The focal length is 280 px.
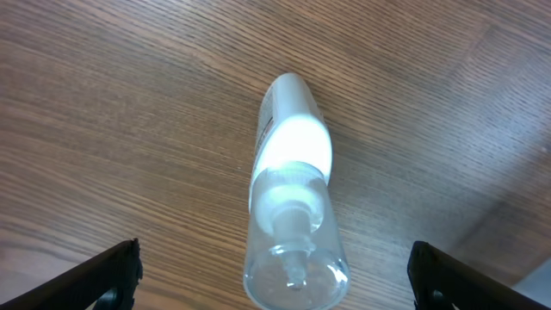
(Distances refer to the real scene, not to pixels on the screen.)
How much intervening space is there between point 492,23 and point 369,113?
9.1 centimetres

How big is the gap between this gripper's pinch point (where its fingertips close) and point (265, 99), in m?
0.11

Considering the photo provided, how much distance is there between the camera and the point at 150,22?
17.7 cm

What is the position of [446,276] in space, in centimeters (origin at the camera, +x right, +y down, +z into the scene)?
(4.6, 3.3, 7.5)

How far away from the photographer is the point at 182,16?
0.17 meters

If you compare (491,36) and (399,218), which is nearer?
(491,36)

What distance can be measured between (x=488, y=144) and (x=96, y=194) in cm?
32.1

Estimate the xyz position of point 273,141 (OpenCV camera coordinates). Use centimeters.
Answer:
(-0.1, -0.5, 10.8)

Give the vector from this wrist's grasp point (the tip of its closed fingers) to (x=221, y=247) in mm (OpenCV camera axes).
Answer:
(-51, 54, 170)

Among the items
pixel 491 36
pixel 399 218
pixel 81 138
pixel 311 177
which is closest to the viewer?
pixel 311 177

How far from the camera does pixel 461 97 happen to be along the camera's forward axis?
19.6 centimetres

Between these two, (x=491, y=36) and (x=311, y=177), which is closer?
(x=311, y=177)

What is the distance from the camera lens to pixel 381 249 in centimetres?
26.3

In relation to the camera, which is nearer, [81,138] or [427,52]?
[427,52]

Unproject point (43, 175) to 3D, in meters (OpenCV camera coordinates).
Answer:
(-0.194, 0.016, 0.230)

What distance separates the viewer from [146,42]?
18.2 centimetres

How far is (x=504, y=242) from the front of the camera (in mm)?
257

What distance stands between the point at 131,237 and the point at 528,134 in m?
0.34

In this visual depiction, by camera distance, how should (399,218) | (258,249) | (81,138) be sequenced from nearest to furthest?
1. (258,249)
2. (81,138)
3. (399,218)

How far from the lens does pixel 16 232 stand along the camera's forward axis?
26.1cm

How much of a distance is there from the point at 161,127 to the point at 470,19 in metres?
0.22

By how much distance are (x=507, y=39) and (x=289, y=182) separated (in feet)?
0.61

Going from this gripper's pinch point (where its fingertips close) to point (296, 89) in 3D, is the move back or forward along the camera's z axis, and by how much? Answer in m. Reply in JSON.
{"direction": "forward", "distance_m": 0.050}

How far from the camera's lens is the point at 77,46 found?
183 mm

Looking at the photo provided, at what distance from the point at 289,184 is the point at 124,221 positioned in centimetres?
21.5

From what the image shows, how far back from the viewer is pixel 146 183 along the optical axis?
0.23m

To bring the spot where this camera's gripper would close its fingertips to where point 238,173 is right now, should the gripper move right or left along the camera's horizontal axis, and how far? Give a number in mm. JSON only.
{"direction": "left", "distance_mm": 29}
